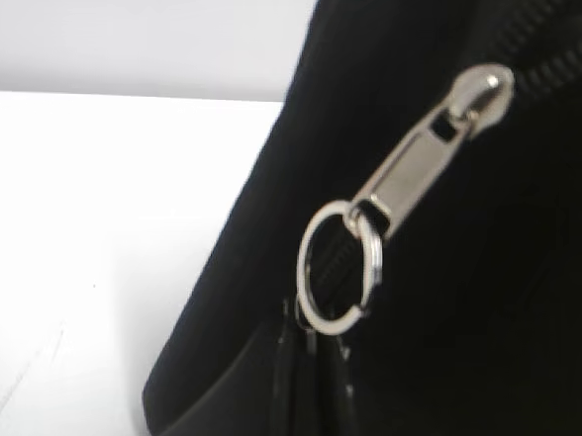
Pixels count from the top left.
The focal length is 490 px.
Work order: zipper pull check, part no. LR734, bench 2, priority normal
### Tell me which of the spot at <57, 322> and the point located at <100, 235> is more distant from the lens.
The point located at <100, 235> is further.

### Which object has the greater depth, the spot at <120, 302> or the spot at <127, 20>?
The spot at <127, 20> is the more distant one.

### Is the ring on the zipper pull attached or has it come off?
The ring is attached to the end of the zipper pull.

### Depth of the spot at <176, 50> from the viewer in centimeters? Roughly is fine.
Close to 38 cm.

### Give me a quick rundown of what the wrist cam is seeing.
It's a close-up of a dark fabric item with a zipper, and the metal pull has a ring hanging from it. The fabric sits against a plain, bright surface on the left. The image is a bit blurry.

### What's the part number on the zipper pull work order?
The part number is LR734.

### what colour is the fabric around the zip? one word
Black

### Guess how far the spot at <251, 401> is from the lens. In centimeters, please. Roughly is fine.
The depth is 8 cm.

